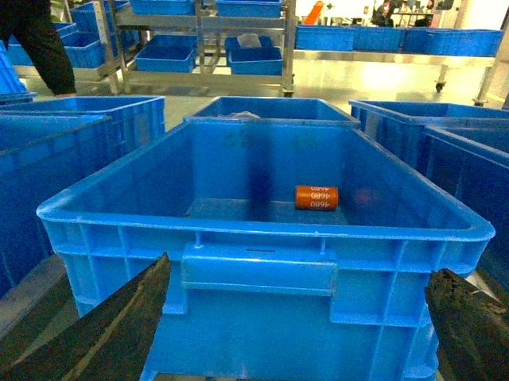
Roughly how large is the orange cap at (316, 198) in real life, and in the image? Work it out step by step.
True size ≈ 7.9 cm
Endpoints: (295, 198), (338, 198)
Size in the image = 338 − 295 = 43 px
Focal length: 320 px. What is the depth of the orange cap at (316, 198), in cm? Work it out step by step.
Depth = focal length × true size ÷ size in the image = 320 × 7.9 ÷ 43 = 58.8 cm
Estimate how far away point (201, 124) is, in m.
0.592
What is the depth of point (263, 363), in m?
0.261
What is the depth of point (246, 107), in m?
1.017
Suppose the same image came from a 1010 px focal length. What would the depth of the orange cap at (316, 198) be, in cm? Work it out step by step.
Depth = focal length × true size ÷ size in the image = 1010 × 7.9 ÷ 43 = 185.6 cm
